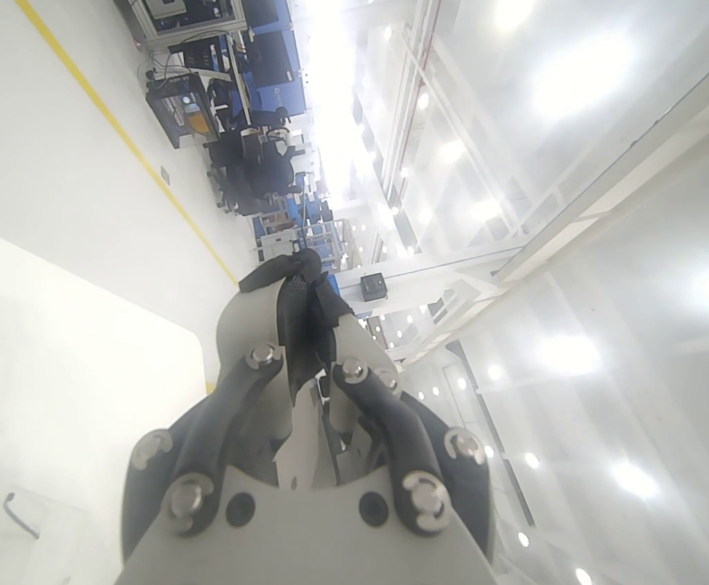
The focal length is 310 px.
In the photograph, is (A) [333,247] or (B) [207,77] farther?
(A) [333,247]

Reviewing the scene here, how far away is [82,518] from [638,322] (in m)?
5.195

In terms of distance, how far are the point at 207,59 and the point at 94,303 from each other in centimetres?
304.8

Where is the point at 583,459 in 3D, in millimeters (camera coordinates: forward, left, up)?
(4728, -3056, -2278)

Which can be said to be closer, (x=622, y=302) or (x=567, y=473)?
(x=622, y=302)

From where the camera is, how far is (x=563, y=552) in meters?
5.197

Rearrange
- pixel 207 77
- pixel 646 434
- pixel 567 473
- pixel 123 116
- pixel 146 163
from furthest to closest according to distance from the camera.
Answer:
pixel 567 473, pixel 646 434, pixel 207 77, pixel 146 163, pixel 123 116

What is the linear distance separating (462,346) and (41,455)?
7188mm

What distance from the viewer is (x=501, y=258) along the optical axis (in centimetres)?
581.6

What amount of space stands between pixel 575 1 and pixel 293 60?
3103mm

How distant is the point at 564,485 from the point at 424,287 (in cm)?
360.6

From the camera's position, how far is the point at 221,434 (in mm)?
68

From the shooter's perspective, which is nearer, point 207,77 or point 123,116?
point 123,116

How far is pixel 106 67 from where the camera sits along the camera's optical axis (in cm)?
175.2

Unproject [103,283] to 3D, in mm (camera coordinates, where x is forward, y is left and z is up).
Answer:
(1366, 1237, 43)

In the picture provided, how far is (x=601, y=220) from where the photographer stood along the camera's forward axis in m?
4.382

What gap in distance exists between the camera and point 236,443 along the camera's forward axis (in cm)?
7.1

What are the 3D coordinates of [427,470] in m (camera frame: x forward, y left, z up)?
(0.068, -0.015, -0.038)

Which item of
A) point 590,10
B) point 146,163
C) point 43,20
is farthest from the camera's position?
point 590,10

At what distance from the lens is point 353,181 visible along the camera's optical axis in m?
6.890

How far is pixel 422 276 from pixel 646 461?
143.23 inches

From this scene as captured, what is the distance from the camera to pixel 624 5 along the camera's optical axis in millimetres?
3261

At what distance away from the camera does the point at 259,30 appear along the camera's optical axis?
8.740ft
